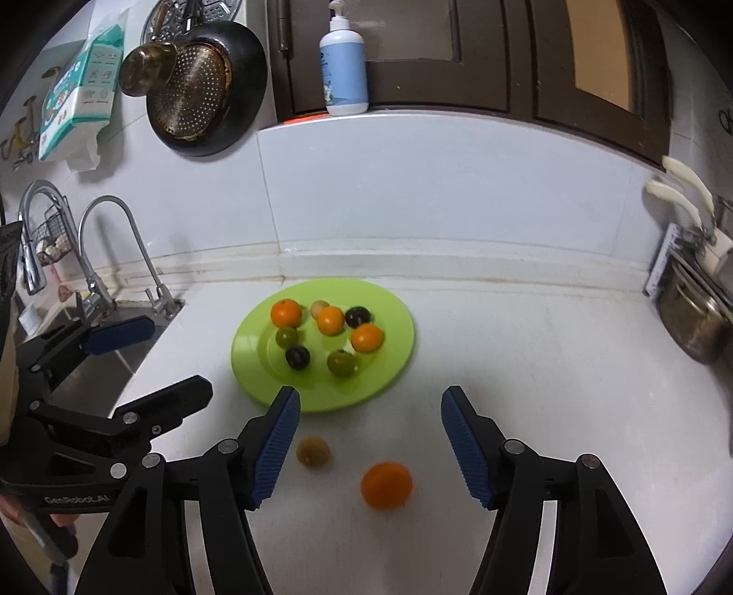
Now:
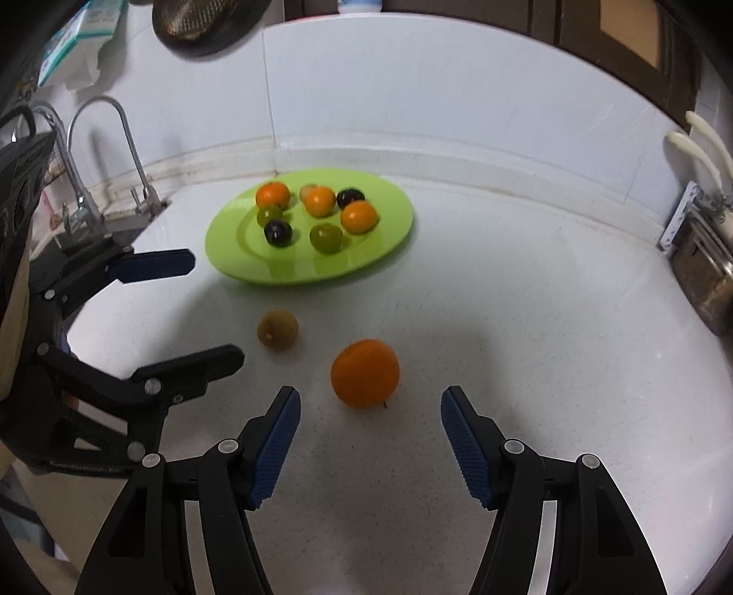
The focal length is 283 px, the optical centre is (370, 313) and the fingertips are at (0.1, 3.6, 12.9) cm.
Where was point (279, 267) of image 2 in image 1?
[301, 386]
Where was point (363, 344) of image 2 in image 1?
[385, 467]
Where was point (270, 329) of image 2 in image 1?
[308, 454]
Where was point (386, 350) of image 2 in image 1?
[401, 469]
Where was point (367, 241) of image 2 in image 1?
[377, 360]
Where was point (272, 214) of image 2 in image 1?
[289, 336]
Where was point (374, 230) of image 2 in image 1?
[381, 347]
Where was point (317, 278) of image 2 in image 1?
[340, 406]
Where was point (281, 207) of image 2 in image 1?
[295, 326]
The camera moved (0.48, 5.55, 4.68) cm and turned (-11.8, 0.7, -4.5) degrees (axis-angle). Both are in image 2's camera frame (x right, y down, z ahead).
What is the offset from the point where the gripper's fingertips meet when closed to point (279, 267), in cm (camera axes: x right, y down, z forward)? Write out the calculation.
In image 1: (301, 386)
Lens distortion: too large to triangulate
Estimated depth ≈ 23.2 cm
Right of the camera ≈ -7.8 cm
Down from the camera ≈ -4.0 cm
From the fingertips = (right, down, depth) - fingertips = (-7.8, -4.0, 23.2) - (0.1, 3.6, 12.9) = (-7.9, -7.6, 10.3) cm
If I closed now, would that point be between the fingertips? no
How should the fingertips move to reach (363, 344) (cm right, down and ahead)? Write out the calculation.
In image 1: (385, 467)
Lens distortion: too large to triangulate
Estimated depth ≈ 15.8 cm
Right of the camera = (x - centre x) · depth / focal length = (363 - 370) · 15.8 / 283 = -0.4 cm
Down from the camera = (y - centre y) · depth / focal length = (344 - 313) · 15.8 / 283 = 1.7 cm
From the fingertips = (right, down, depth) - fingertips = (-0.4, 1.7, 15.8) - (0.1, 3.6, 12.9) = (-0.5, -1.9, 2.9) cm
If I closed now, would that point be between the fingertips? no
